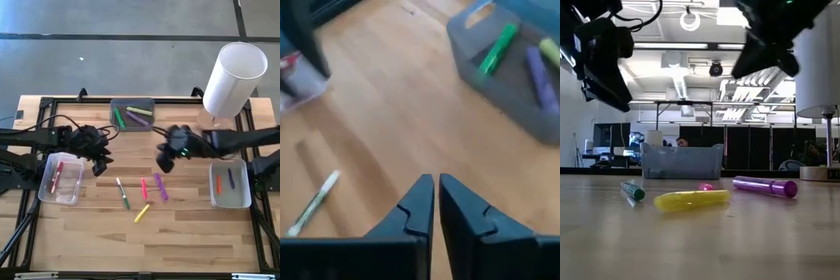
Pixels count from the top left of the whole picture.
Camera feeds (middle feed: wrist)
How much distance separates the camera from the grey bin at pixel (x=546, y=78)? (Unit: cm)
approx. 31.8 centimetres

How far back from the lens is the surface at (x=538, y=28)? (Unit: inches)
approx. 14.3 inches

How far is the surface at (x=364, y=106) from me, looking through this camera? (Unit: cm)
approx. 37.3 centimetres

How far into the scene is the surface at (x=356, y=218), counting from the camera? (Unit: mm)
approx. 297 millimetres

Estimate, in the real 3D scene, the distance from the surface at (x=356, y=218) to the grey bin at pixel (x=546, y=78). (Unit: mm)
approx. 289 millimetres

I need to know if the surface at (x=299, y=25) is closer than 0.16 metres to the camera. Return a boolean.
false

